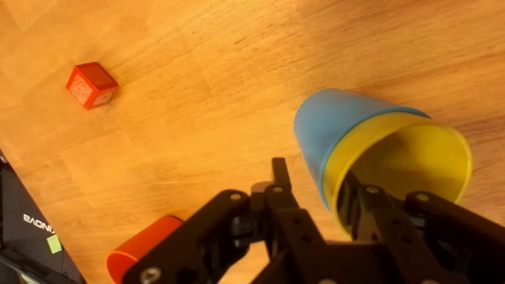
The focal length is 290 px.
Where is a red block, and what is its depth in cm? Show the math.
Position in the image: (92, 85)
Opposite edges: (76, 98), (105, 71)
Apparent size = √((105 − 76)² + (98 − 71)²) = 40 px
True size ≈ 4.4 cm
Distance = focal length × true size / apparent size = 290 × 4.4 / 40 = 31.9 cm
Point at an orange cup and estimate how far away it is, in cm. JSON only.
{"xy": [116, 265], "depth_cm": 34.7}
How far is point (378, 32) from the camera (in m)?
0.21
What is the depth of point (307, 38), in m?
0.23
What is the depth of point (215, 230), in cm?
10.0
